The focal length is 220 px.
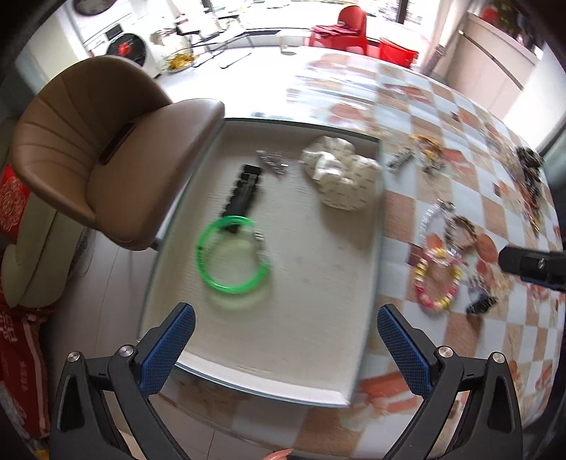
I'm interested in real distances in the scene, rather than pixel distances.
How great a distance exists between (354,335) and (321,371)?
0.158 ft

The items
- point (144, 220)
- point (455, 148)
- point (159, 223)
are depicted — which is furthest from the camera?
point (159, 223)

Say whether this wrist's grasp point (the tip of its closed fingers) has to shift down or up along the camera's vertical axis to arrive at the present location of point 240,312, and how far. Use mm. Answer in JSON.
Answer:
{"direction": "down", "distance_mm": 34}

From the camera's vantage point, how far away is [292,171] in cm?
25.4

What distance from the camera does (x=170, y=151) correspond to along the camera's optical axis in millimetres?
456

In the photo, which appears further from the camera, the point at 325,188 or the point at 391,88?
the point at 391,88

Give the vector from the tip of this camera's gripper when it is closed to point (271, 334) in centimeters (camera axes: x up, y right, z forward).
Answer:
(-5.4, -1.3, 6.6)

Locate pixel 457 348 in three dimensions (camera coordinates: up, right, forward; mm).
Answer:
(-126, 204, 175)

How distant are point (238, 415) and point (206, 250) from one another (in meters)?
0.180

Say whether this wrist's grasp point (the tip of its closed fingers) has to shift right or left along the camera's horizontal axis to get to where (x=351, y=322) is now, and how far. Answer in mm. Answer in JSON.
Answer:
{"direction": "right", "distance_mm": 64}

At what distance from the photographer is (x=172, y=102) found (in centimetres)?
55.2

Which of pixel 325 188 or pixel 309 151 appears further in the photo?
pixel 309 151

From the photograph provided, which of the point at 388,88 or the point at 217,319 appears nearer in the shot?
the point at 217,319

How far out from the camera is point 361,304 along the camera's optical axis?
0.661 ft

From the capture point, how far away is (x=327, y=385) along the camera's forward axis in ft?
0.580

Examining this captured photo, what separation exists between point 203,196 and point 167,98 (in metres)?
0.591

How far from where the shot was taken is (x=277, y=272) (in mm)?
215

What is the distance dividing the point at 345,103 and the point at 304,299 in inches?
12.48

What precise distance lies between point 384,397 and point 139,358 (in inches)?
8.85

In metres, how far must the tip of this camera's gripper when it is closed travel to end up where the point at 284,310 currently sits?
0.079

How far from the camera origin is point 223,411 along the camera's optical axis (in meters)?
0.168

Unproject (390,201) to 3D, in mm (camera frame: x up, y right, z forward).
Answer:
(49, 127, 241)

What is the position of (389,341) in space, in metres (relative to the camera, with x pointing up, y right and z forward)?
(-0.048, 0.051, 0.090)

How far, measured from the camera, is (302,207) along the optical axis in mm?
237

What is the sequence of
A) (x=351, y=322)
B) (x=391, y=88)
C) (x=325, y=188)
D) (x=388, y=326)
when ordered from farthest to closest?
(x=391, y=88) → (x=325, y=188) → (x=351, y=322) → (x=388, y=326)

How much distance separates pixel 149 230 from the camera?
41.5 centimetres

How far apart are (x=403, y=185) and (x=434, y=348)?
0.771ft
